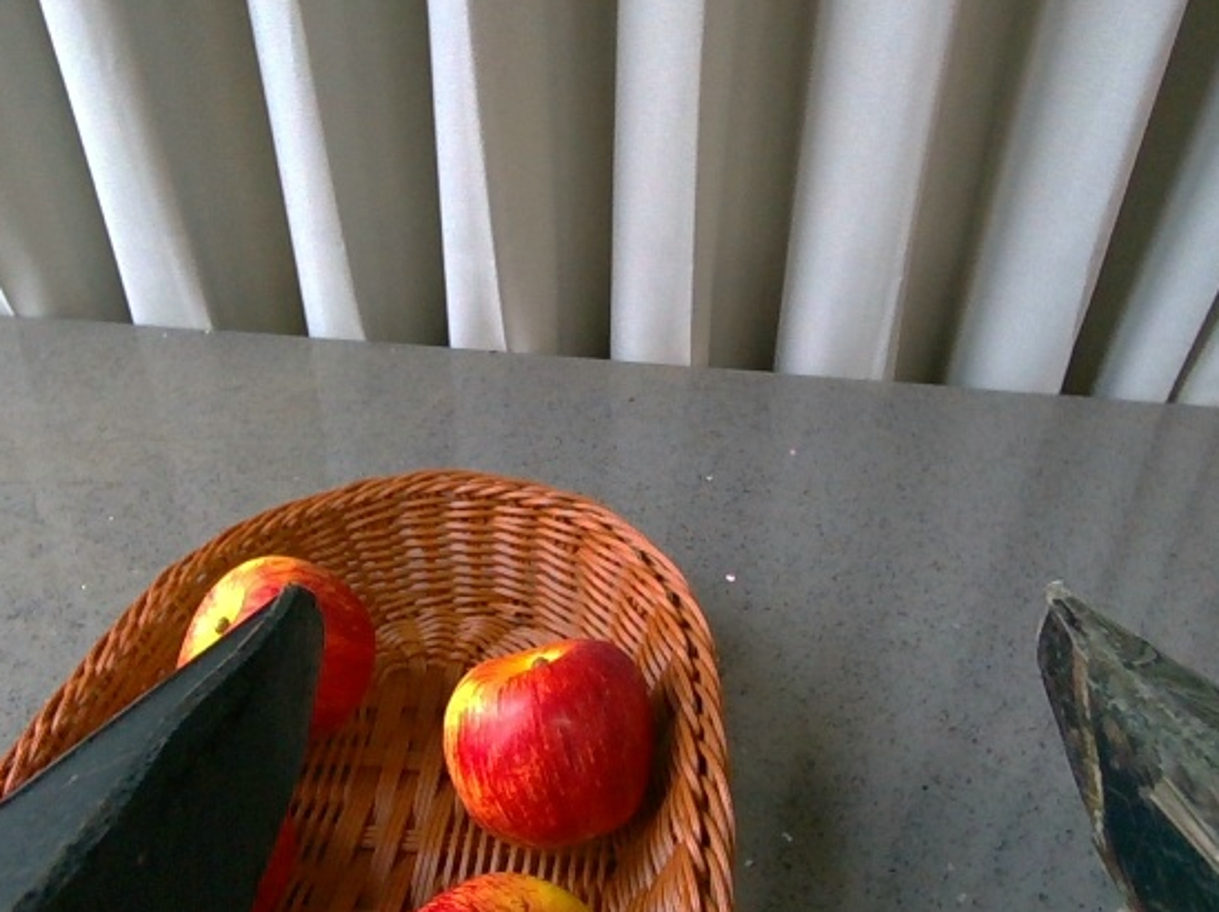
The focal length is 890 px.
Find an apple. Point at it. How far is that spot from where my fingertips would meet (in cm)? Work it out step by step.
Where the fingertips would meet: at (668, 617), depth ≈ 10.2 cm
Apple: at (551, 720), depth ≈ 28.5 cm
Forward = object depth - fingertip depth = 28.5 - 10.2 = 18.3 cm
Right of the fingertips ≈ -2.2 cm
Down from the fingertips ≈ 7.2 cm
Straight-line distance = √(forward² + right² + down²) = √(18.3² + (-2.2)² + 7.2²) = 19.8 cm
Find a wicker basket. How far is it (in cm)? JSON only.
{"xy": [471, 564], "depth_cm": 43.4}
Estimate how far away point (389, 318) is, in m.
0.722
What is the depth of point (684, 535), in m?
0.512
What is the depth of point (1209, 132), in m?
0.558
